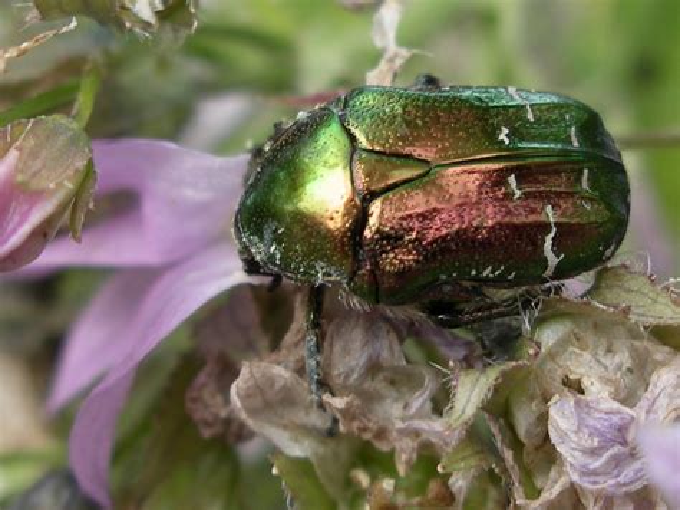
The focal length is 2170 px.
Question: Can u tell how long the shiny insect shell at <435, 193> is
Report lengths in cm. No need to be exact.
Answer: 2 centimeters.

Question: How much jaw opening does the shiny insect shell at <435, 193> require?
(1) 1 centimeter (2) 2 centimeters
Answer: 1

